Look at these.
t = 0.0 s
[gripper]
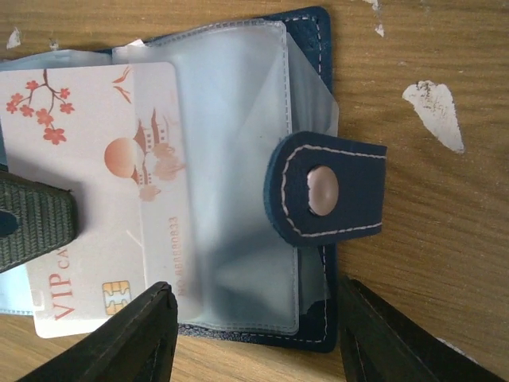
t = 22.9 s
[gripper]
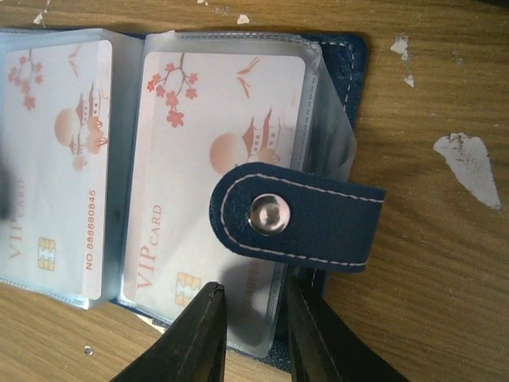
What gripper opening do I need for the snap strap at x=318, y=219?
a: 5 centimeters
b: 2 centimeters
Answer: b
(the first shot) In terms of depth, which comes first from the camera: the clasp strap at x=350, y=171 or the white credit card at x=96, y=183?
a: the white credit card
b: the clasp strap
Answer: b
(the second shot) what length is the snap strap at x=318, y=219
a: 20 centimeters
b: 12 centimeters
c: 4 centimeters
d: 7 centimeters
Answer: c
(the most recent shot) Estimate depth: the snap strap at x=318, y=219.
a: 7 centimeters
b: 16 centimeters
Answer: a
